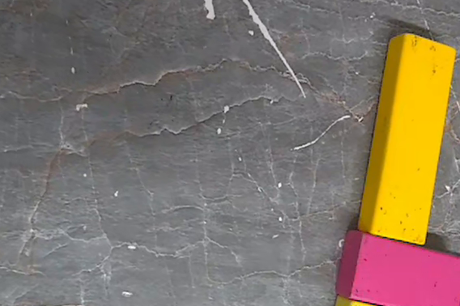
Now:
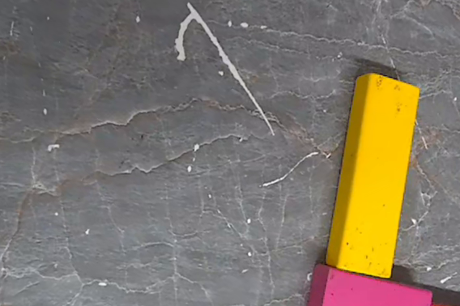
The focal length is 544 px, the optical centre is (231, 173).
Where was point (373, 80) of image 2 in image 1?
[409, 40]
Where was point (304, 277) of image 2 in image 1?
[336, 243]
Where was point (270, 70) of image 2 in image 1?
[301, 30]
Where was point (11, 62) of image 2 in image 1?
[38, 19]
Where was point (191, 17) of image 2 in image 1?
out of view
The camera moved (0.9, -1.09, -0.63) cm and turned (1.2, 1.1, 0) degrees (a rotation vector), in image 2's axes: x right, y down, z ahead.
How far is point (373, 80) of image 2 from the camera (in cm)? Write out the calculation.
In image 1: (409, 40)
Lens distortion: small, but non-square pixels can throw off triangulation
Depth ≈ 26.4 cm
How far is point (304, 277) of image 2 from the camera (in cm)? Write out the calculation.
In image 1: (336, 243)
Lens distortion: small, but non-square pixels can throw off triangulation
Depth ≈ 26.6 cm
